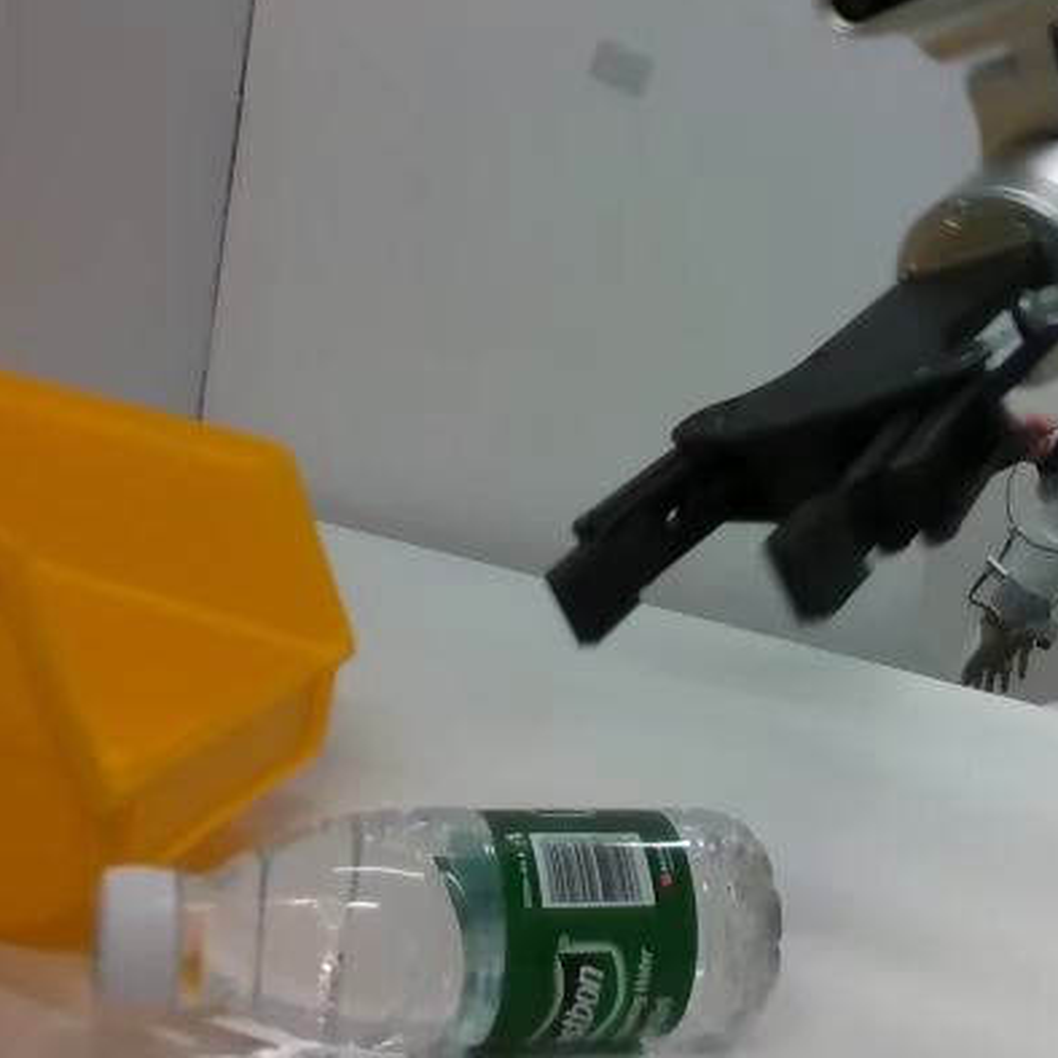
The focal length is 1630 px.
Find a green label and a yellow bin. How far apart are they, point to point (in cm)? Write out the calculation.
Green label: pixel (592, 882), depth ~ 42.2 cm
Yellow bin: pixel (79, 586), depth ~ 55.2 cm
Difference across the image ~ 18.2 cm
Depth difference = 55.2 - 42.2 = 13.0 cm
Total distance = sqrt(difference across the image**2 + depth difference**2) = sqrt(18.2**2 + 13.0**2) = 22.4 cm
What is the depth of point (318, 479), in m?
0.895
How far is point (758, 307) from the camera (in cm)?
83.5
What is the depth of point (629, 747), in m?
0.649
